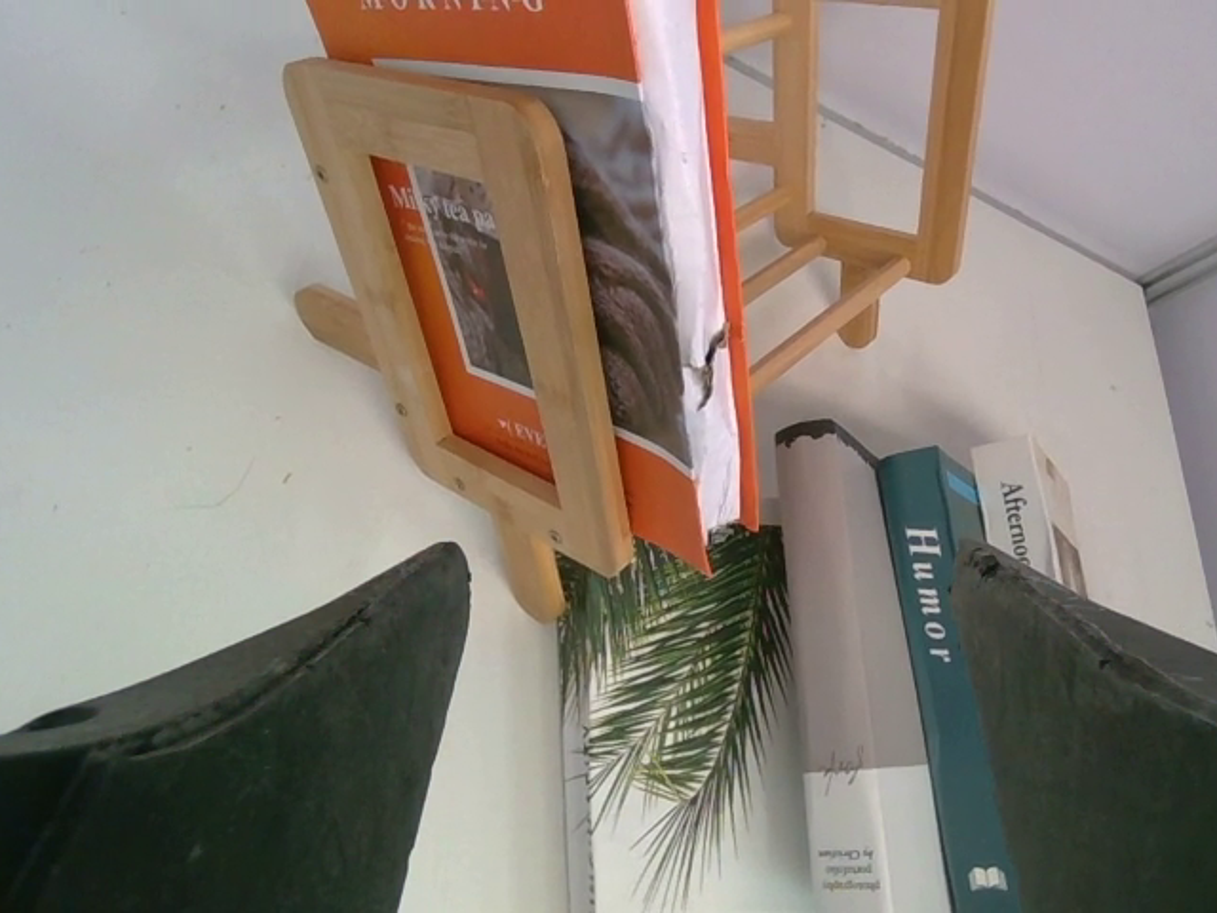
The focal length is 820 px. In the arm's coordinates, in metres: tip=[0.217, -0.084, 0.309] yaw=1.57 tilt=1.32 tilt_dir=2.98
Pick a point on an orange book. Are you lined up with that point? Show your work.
Orange book: at (615, 58)
Spot straight below the gripper: (380, 708)
Gap right in the image: about -0.012 m, ignoring height (the point only appears right of the landing spot because of the viewpoint)
Gap up in the image: about 0.147 m
Image right, in the arm's axes = (cos(yaw), sin(yaw)) = (cos(1.57), sin(1.57)) = (0.001, 1.000)
Image up, in the arm's axes = (-sin(yaw), cos(yaw)) = (-1.000, 0.001)
Move = gap right * image right + gap up * image up = -0.012 * (0.001, 1.000) + 0.147 * (-1.000, 0.001) = (-0.147, -0.012) m
Goal = tip + move = (0.217, -0.084) + (-0.147, -0.012) = (0.070, -0.096) m
Length of the move = sqrt((-0.147)^2 + (-0.012)^2) = 0.147 m
Lined up (within 0.02 m)? 0.147 >= 0.02, so no
